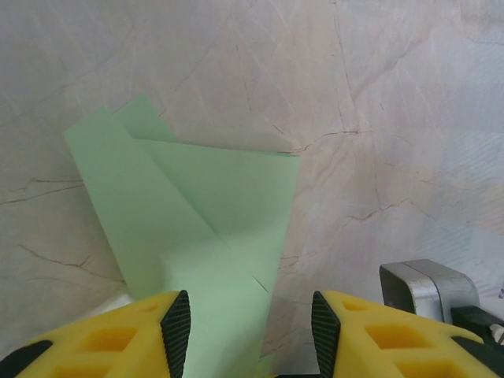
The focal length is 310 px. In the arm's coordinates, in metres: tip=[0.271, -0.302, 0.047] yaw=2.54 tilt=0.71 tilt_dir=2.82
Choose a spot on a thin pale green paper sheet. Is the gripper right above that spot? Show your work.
Thin pale green paper sheet: at (191, 253)
Going straight down, the gripper lands at: (203, 271)
Gap right in the image ≈ -0.003 m
Gap up in the image ≈ 0.009 m
Image right, in the arm's axes = (cos(yaw), sin(yaw)) = (cos(2.54), sin(2.54)) = (-0.824, 0.566)
Image up, in the arm's axes = (-sin(yaw), cos(yaw)) = (-0.566, -0.824)
Move = gap right × image right + gap up × image up = -0.003 × (-0.824, 0.566) + 0.009 × (-0.566, -0.824) = (-0.003, -0.009) m
Target = tip + move = (0.271, -0.302) + (-0.003, -0.009) = (0.268, -0.311) m
Distance to move = √((-0.003)² + (-0.009)²) = 0.009 m
Lined up (within 0.02 m)? 0.009 < 0.02, so yes
